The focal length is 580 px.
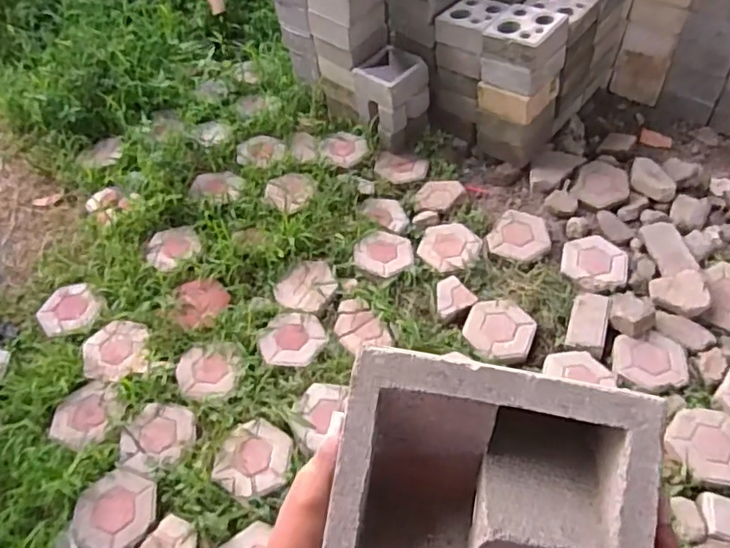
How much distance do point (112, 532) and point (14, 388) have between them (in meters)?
0.53

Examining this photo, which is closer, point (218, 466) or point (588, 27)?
point (218, 466)

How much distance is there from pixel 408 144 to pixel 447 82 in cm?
28.6

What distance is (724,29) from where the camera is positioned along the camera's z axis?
1987mm

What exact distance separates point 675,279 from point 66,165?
7.411 feet

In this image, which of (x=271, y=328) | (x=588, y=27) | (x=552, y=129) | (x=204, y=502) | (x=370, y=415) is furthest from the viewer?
(x=552, y=129)

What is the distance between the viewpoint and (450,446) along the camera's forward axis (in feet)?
1.35

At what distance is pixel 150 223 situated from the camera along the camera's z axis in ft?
6.62

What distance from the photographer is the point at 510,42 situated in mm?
1872

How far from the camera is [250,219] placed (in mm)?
2019

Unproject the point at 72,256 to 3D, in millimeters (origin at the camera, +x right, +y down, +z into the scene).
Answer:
(-1032, -64, 2027)

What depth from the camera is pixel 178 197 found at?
2030mm

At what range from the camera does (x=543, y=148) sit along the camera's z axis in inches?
85.11

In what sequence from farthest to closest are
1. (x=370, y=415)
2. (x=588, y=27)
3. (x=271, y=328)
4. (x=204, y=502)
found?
(x=588, y=27), (x=271, y=328), (x=204, y=502), (x=370, y=415)

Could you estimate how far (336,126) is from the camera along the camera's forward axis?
237.7 centimetres

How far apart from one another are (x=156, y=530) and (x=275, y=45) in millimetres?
2028

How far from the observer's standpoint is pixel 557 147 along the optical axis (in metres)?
2.17

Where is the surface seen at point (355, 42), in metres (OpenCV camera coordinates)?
(-0.035, -0.825, 2.043)

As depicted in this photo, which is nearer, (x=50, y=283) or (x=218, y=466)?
(x=218, y=466)

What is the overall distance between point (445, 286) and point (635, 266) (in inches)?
23.94

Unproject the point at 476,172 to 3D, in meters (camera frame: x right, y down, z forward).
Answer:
(0.426, -0.389, 2.203)

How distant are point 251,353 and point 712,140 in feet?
6.18

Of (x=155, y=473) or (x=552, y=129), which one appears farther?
(x=552, y=129)
